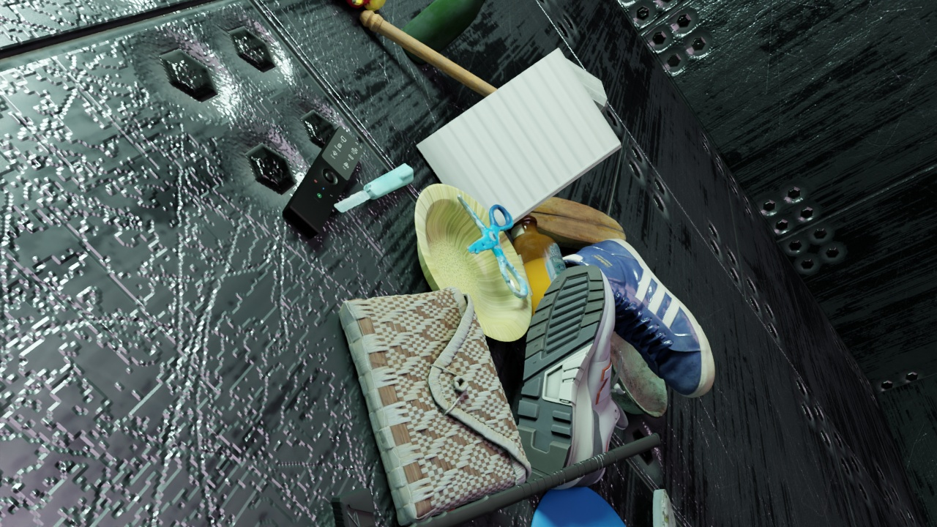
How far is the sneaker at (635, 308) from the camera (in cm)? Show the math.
Edges: (582, 247), (709, 390)
True size across the line of sight ≈ 23.5 cm
Apparent size = √((709 - 582)² + (390 - 247)²) = 191 px
Focal length ≈ 670 px
Distance = focal length · true size / apparent size = 670 · 23.5 / 191 = 82.4 cm
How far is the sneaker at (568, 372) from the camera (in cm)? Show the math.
Edges: (567, 268), (576, 464)
True size across the line of sight ≈ 20.8 cm
Apparent size = √((576 - 567)² + (464 - 268)²) = 196 px
Distance = focal length · true size / apparent size = 670 · 20.8 / 196 = 71.1 cm
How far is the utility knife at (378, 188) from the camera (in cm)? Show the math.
Edges: (337, 210), (413, 169)
True size across the line of sight ≈ 8.7 cm
Apparent size = √((413 - 337)² + (210 - 169)²) = 86 px
Distance = focal length · true size / apparent size = 670 · 8.7 / 86 = 67.8 cm
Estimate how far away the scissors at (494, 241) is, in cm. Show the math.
Edges: (458, 195), (525, 298)
True size across the line of sight ≈ 13.7 cm
Apparent size = √((525 - 458)² + (298 - 195)²) = 123 px
Distance = focal length · true size / apparent size = 670 · 13.7 / 123 = 74.6 cm
